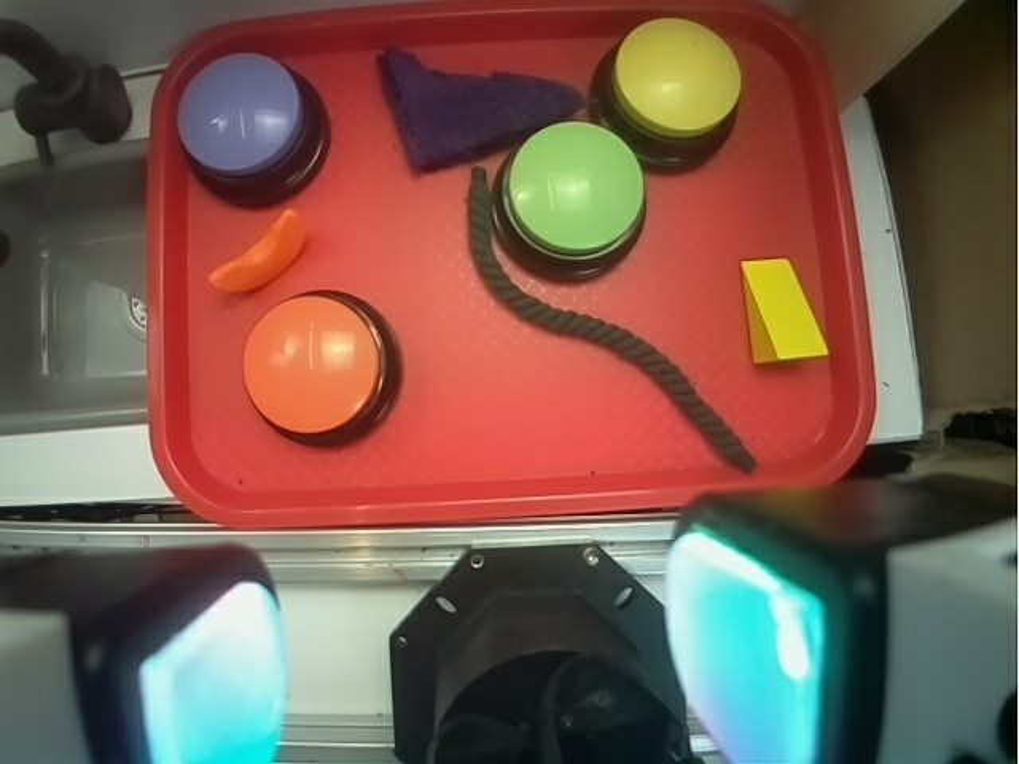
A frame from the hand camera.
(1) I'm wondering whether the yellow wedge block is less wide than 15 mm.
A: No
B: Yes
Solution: A
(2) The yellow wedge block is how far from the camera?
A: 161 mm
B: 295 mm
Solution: B
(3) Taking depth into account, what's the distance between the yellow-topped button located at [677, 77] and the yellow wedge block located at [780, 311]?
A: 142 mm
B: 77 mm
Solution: A
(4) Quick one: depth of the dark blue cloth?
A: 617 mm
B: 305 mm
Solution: B
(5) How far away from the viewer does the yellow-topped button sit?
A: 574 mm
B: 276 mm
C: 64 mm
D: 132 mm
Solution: B
